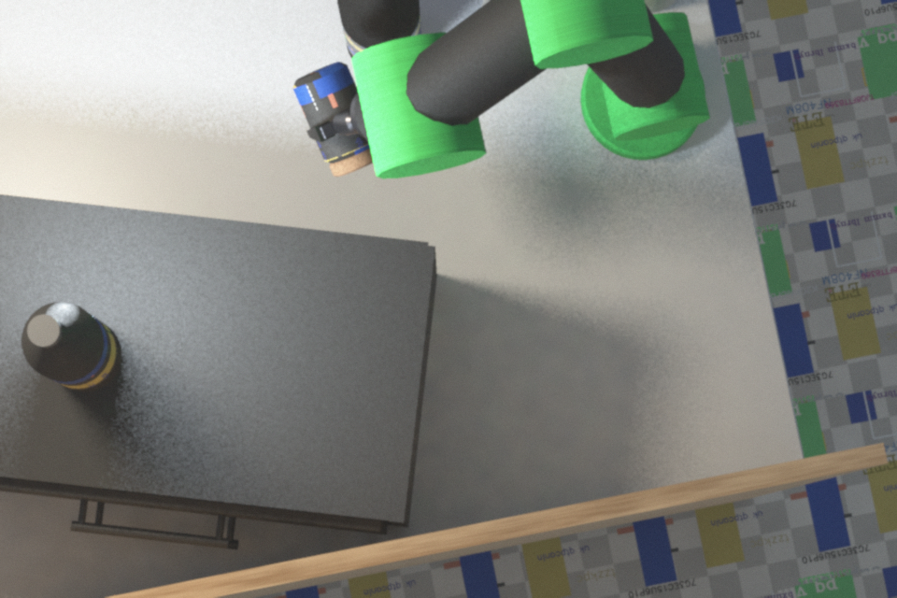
Which one is closer to the lens, the bottle at 71,347 or point 422,177, in this image?
Answer: Closer: the bottle at 71,347
Camera distance of point 89,277?
Answer: The camera is 9.7 feet from point 89,277.
How far does the camera sit from point 377,289?
Answer: I'd estimate 9.7 feet.
More than 20 feet between the camera and the jar at 322,107?
Answer: No.
